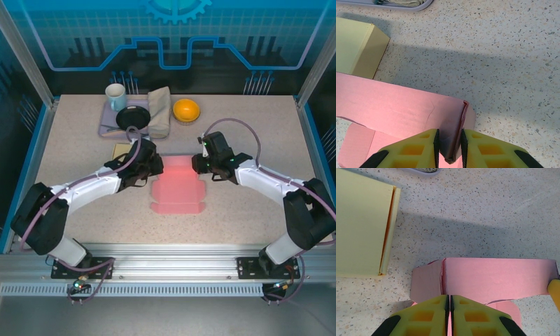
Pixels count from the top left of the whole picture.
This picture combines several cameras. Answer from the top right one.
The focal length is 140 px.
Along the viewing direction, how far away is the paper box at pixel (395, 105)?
About 4.2 inches.

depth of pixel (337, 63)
Close to 8.4 inches.

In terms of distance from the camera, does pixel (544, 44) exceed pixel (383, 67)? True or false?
false

